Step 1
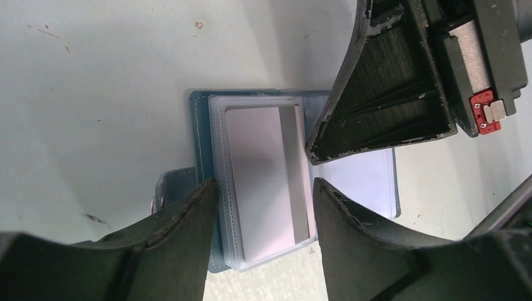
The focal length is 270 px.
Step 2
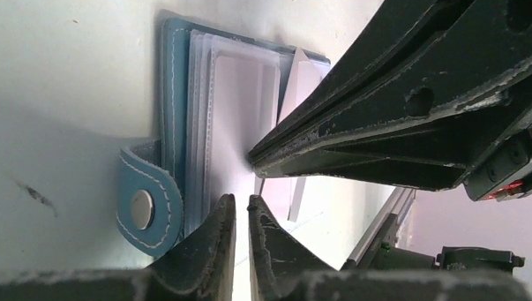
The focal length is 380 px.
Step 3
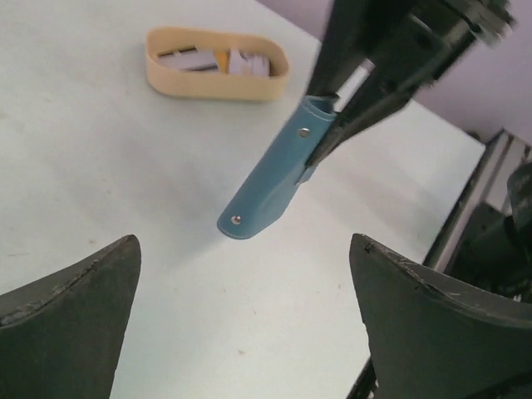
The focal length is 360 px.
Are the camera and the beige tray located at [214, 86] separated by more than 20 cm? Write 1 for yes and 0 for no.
1
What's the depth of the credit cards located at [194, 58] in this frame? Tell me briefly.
Roughly 47.5 cm.
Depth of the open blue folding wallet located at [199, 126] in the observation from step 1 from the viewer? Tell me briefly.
14.8 cm.
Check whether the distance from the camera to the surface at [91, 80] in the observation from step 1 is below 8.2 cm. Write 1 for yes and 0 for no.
0
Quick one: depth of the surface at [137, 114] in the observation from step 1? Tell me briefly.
Estimated at 14.0 cm.
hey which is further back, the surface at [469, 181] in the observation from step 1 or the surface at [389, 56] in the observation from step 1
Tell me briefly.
The surface at [469, 181] in the observation from step 1, I'd say.
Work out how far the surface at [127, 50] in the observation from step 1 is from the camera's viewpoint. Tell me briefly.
The camera is 13.8 cm from the surface at [127, 50] in the observation from step 1.
